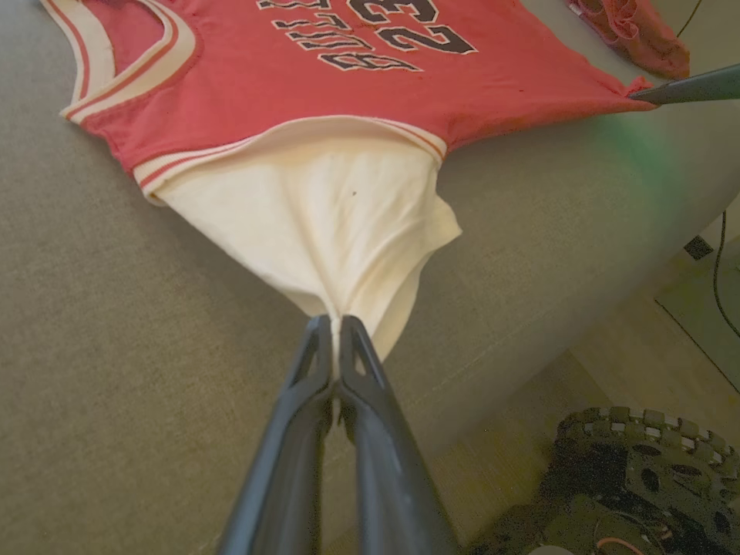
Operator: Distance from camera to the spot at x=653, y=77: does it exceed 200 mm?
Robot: Yes
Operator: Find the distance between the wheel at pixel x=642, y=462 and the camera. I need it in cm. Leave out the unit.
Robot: 43.6
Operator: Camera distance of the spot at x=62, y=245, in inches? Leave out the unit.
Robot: 6.2
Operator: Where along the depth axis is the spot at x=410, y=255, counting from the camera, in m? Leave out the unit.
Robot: 0.142
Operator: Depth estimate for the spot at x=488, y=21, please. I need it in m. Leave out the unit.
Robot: 0.368
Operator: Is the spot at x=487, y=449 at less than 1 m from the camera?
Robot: Yes
